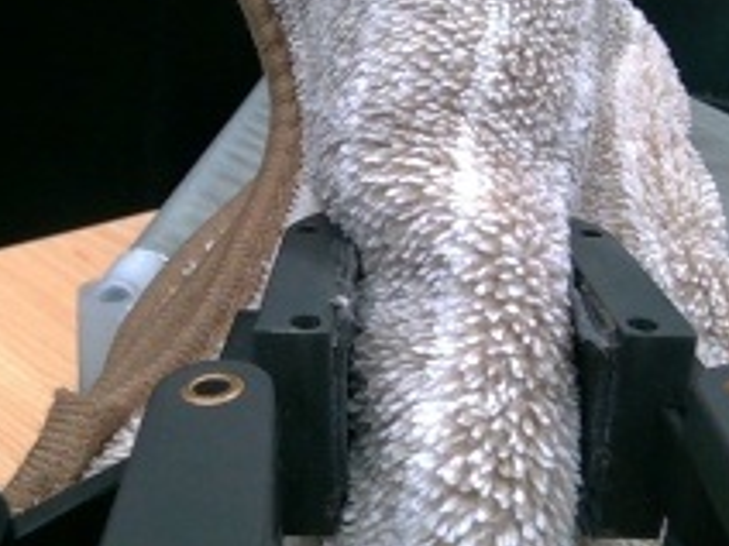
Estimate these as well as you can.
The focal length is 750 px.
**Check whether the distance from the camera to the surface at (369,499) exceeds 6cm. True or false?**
True

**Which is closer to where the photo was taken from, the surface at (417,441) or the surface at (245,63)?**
Looking at the surface at (417,441) and the surface at (245,63), what sits nearer the lens is the surface at (417,441).

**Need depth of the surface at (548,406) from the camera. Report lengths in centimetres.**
The depth at the surface at (548,406) is 8.1cm.

